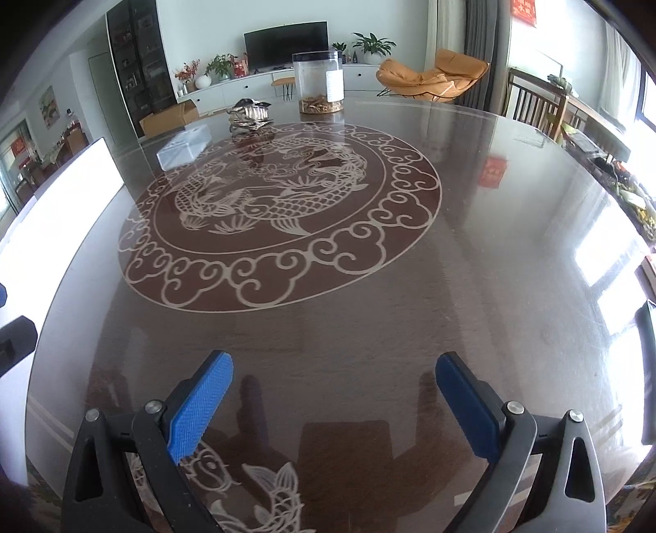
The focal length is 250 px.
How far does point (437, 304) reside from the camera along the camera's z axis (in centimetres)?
14.5

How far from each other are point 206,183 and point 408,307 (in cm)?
25.6

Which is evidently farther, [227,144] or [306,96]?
[306,96]

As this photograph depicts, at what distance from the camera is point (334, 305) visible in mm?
149

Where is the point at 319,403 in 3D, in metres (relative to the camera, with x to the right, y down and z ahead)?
(-0.006, 0.061, 0.116)

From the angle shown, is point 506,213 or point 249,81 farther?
point 249,81

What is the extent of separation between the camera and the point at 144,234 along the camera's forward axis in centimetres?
20.8

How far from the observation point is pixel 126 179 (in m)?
0.32

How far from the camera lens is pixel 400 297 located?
150 millimetres

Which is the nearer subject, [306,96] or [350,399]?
[350,399]

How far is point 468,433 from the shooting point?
0.07 m

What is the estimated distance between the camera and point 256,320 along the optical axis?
14.6 centimetres

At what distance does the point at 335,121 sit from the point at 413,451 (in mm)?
418

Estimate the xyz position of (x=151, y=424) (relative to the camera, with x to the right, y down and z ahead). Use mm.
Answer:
(-57, 45, 55)

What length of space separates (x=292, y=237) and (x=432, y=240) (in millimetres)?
105

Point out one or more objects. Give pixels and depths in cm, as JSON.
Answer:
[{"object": "jar", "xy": [320, 82], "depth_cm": 33.7}]

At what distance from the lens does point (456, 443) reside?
96 mm

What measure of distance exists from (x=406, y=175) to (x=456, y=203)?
6.1 centimetres
